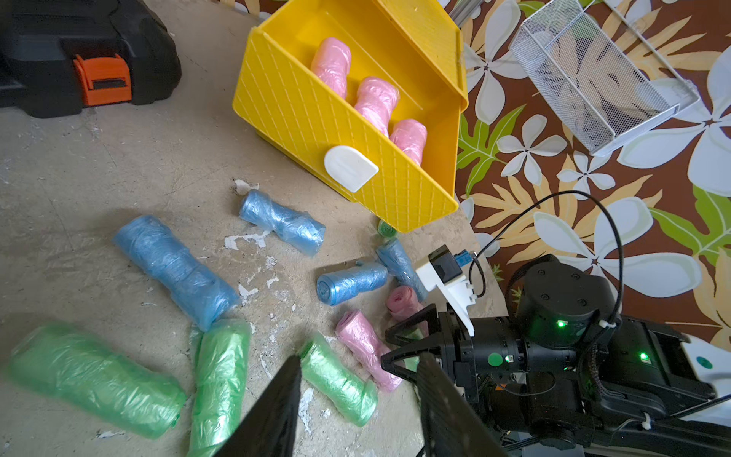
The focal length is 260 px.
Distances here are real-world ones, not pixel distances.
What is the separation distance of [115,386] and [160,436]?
0.047 meters

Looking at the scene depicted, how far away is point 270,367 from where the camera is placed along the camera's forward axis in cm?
27.1

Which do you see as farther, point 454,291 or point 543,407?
point 543,407

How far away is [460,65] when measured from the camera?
326 mm

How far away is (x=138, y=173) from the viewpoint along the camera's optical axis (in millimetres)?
264

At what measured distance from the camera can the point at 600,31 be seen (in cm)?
50.9

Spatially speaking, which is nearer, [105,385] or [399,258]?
[105,385]

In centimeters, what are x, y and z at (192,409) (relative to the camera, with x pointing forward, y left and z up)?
(22.3, 14.9, -15.1)

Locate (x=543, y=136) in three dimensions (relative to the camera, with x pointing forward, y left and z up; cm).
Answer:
(59.9, -42.4, 19.2)

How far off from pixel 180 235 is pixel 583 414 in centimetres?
52.7

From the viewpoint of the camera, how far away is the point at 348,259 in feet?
1.273

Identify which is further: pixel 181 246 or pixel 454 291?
pixel 454 291

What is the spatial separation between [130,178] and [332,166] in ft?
0.725

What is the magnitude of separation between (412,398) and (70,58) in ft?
1.642

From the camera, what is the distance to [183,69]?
0.342 metres

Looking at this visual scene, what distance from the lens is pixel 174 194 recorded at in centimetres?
27.8

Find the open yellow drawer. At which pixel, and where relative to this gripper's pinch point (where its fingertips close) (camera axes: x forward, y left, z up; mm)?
[297,119], offset (89, 47, 122)

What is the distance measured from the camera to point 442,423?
7.0cm
